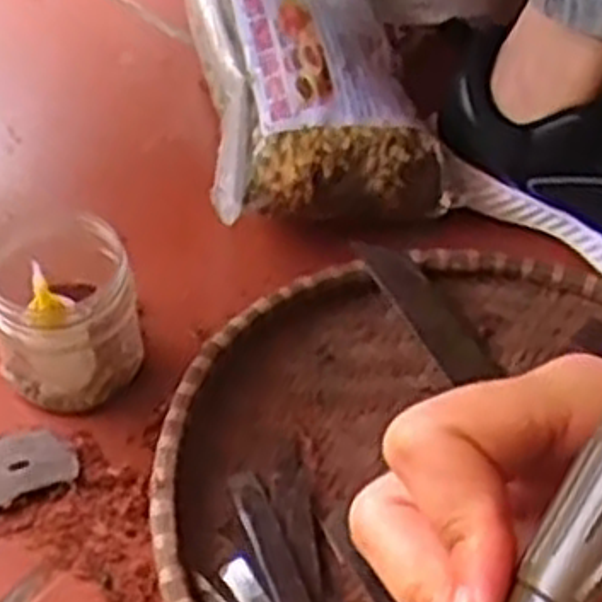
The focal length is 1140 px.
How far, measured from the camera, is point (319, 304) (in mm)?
652

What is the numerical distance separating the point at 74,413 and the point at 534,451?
0.409 metres

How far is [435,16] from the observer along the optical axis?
80.9 cm

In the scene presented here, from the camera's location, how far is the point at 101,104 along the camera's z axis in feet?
2.538

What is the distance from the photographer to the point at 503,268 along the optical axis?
2.209 ft

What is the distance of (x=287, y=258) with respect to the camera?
682 millimetres

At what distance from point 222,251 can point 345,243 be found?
74 millimetres

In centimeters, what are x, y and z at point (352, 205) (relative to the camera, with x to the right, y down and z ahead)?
(3.0, -5.6, 67.2)

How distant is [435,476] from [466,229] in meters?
0.483

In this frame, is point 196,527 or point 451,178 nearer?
point 196,527

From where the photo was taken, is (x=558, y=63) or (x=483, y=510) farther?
(x=558, y=63)

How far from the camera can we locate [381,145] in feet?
2.194

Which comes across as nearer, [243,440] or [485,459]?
[485,459]

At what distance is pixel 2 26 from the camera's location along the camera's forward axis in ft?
2.682

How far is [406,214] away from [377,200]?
2.0 cm

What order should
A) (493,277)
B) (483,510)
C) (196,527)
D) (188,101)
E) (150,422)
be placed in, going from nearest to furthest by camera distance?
(483,510) < (196,527) < (150,422) < (493,277) < (188,101)

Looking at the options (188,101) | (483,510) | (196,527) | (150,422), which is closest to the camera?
(483,510)

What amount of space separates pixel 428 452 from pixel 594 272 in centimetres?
48.4

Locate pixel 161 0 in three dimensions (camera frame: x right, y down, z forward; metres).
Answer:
(-0.113, -0.243, 0.912)

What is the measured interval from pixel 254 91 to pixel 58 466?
0.858 ft

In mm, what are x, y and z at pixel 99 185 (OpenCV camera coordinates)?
(-128, -74, 720)

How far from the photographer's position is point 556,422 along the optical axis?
0.225m

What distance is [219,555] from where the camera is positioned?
542mm
